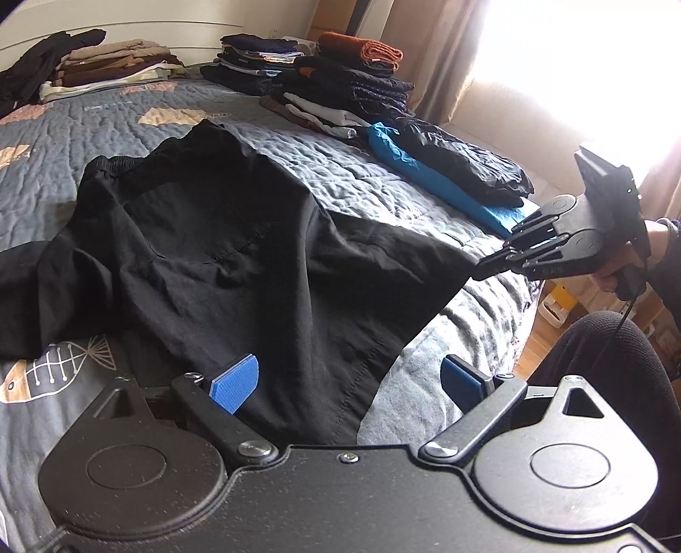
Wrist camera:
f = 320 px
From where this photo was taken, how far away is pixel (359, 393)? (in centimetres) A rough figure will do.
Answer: 25 centimetres
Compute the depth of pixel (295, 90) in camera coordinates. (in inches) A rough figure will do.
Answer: 34 inches
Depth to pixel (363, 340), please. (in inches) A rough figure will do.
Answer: 11 inches
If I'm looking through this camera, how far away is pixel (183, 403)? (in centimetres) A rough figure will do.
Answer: 8 centimetres
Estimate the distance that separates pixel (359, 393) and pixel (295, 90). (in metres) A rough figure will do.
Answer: 0.93 metres
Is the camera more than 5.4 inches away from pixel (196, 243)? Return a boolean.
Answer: true
